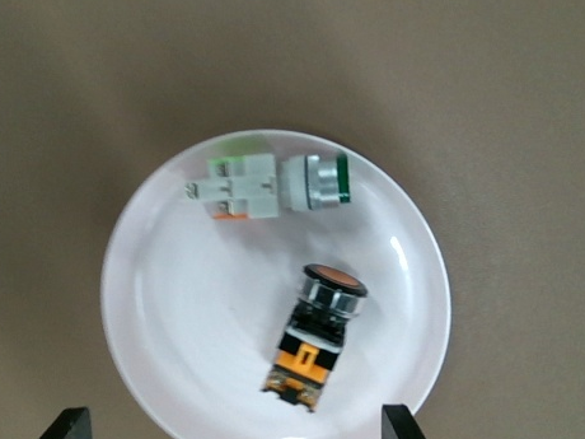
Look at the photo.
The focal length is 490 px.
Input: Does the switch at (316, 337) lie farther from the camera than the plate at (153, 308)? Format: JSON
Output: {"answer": false}
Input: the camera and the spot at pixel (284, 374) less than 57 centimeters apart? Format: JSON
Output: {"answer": true}
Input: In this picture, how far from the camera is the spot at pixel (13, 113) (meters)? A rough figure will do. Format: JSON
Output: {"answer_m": 0.29}
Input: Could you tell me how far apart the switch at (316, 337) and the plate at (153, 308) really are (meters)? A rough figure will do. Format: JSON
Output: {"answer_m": 0.10}
